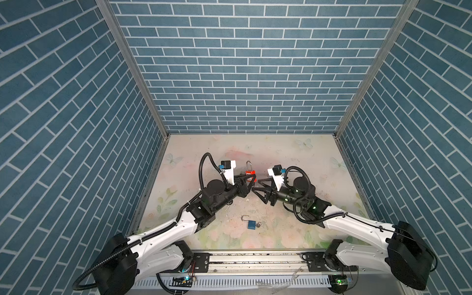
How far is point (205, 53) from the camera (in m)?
0.86
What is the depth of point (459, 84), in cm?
56.4
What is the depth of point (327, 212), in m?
0.58
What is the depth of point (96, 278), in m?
0.42
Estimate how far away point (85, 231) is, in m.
0.64
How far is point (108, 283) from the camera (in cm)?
40.0
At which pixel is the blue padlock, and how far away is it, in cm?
(251, 224), 84.2 cm
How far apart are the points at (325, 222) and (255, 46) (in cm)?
78.7
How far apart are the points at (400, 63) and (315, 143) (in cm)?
57.9
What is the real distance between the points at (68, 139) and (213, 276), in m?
0.71
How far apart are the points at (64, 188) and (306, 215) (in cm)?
77.4
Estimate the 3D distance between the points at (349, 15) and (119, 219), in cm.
132.3
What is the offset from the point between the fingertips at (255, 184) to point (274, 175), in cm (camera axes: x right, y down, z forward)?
6.8, -4.8, -7.5
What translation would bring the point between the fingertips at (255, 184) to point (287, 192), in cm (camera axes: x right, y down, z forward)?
11.5, 1.6, -7.1
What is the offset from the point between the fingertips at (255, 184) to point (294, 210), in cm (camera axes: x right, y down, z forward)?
13.3, 7.1, -10.4
